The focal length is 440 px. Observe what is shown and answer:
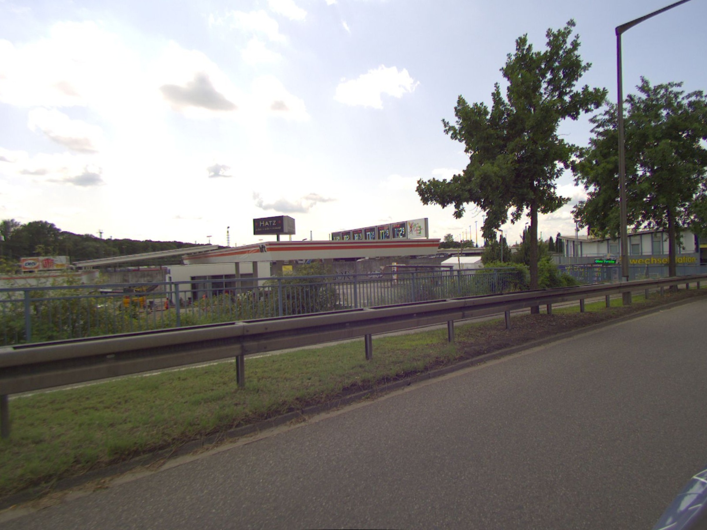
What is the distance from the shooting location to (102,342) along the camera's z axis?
23.6ft

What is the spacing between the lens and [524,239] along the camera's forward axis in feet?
179

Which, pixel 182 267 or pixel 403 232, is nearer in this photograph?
pixel 403 232

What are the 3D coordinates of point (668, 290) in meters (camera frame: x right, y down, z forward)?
(13.18, 1.01, 18.33)

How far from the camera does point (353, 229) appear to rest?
3068 centimetres

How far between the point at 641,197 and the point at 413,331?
14.8 metres

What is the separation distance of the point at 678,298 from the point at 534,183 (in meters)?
9.01

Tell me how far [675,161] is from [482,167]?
47.3 ft

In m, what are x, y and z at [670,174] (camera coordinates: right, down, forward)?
(12.40, -3.43, 17.10)

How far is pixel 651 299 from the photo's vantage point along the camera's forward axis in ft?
47.5

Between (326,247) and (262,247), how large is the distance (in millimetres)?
2929

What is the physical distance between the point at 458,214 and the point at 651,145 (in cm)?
1492

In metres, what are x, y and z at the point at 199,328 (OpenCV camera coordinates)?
(-2.90, 1.16, 8.29)

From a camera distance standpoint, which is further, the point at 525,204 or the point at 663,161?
the point at 663,161

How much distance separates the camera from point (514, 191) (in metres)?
9.41

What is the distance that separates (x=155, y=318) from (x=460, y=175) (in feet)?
23.0

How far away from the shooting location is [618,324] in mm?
10010

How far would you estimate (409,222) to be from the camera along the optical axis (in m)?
24.7

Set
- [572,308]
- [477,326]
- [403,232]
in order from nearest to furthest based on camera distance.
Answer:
1. [477,326]
2. [572,308]
3. [403,232]

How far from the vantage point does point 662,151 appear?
1705 cm

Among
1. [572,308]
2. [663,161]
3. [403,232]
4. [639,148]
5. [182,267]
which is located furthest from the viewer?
[182,267]

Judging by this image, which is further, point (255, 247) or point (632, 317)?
point (255, 247)

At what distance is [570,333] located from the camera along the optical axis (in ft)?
28.1
